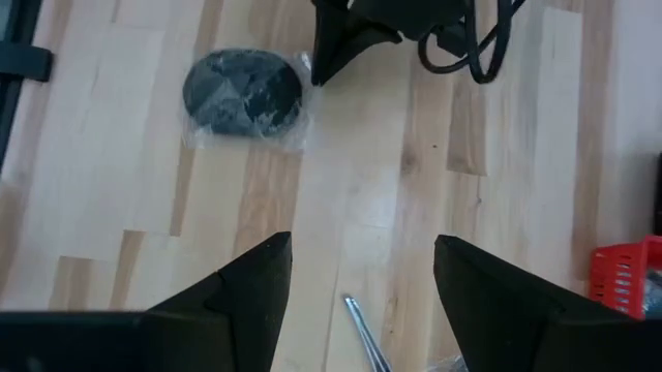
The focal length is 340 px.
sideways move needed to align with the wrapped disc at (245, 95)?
left: 0.083 metres

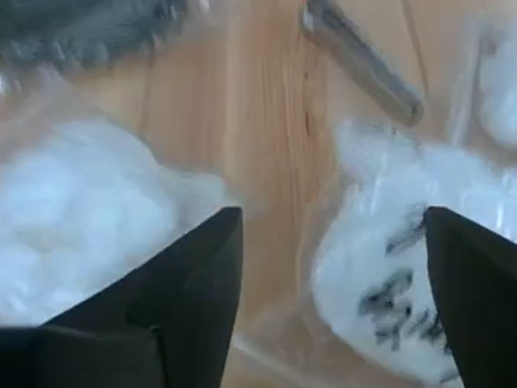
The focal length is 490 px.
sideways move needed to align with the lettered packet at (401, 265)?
right: 0.019 metres

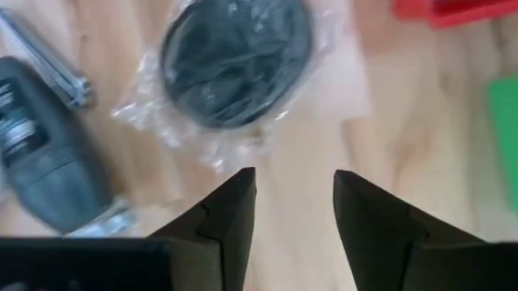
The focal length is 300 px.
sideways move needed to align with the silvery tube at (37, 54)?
left: 0.156 metres

